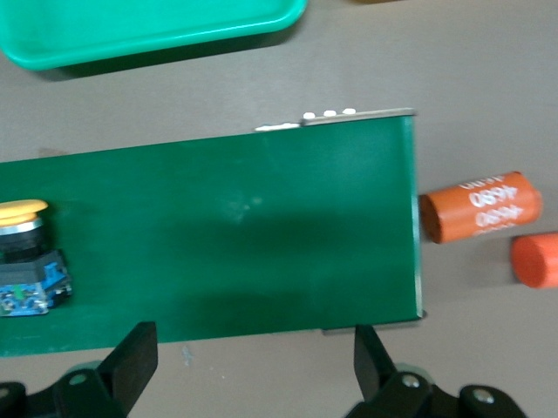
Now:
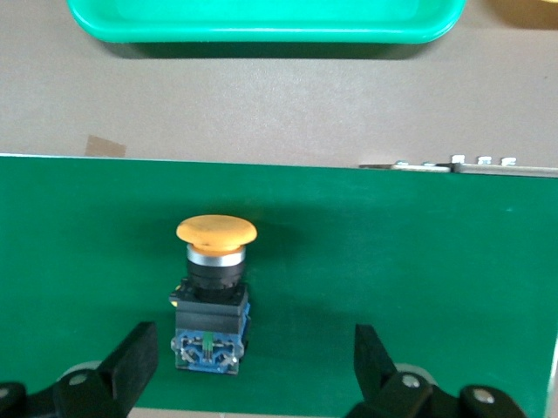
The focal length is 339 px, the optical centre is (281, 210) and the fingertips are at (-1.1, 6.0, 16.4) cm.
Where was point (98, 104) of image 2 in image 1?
[41, 121]
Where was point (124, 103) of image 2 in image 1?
[62, 117]
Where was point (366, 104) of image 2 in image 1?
[253, 86]
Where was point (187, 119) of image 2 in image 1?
[113, 122]
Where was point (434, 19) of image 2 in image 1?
[287, 9]
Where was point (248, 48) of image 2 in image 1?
[151, 57]
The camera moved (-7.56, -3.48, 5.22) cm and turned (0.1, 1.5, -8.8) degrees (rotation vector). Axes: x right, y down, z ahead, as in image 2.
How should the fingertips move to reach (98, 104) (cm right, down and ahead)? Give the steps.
Match in image 1: (41, 121)
Lens distortion: small
Without the rotation = (41, 121) rotated by (-0.1, -1.5, 8.8) degrees = (44, 83)
Parallax in x = 44 − 98 = -54 px
Pixels from centre = 44 − 281 = -237 px
Depth = (focal length × move right − pixels from centre × move ahead) / parallax = (339 × (-7.56) − (-237) × 5.22) / (-54) = (-2562.84 − (-1237.14)) / (-54) = -1325.7 / (-54) = 24.6 cm
Right of the camera ≈ -13.4 cm
Down from the camera ≈ -7.9 cm
From the fingertips = (right, down, depth) − fingertips = (-13.4, -7.9, 24.6) − (-1.1, 6.0, 16.4) = (-12.3, -13.9, 8.2) cm
Would the fingertips close on that exact spot? no
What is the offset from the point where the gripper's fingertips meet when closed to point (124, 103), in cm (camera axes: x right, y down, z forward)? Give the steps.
Match in image 1: (62, 117)
Lens distortion: small
Without the rotation = (62, 117) rotated by (-0.1, -1.5, 8.8) degrees = (67, 82)
Parallax in x = 67 − 124 = -57 px
Pixels from centre = 67 − 281 = -214 px
Depth = (focal length × move right − pixels from centre × move ahead) / parallax = (339 × (-7.56) − (-214) × 5.22) / (-57) = (-2562.84 − (-1117.08)) / (-57) = -1445.76 / (-57) = 25.4 cm
Right of the camera = (x − centre x) × depth / focal length = (124 − 281) × 25.4 / 339 = -11.8 cm
Down from the camera = (y − centre y) × depth / focal length = (103 − 210) × 25.4 / 339 = -8.0 cm
From the fingertips = (right, down, depth) − fingertips = (-11.8, -8.0, 25.4) − (-1.1, 6.0, 16.4) = (-10.7, -14.0, 9.0) cm
Would the fingertips close on that exact spot? no
